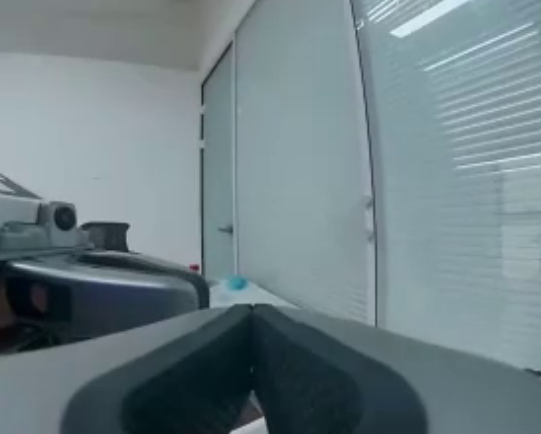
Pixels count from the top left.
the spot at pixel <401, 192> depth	0.78 m
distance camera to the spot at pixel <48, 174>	2.07 m
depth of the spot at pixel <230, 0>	1.80 m
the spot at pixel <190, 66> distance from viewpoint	2.53 m
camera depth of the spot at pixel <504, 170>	0.53 m
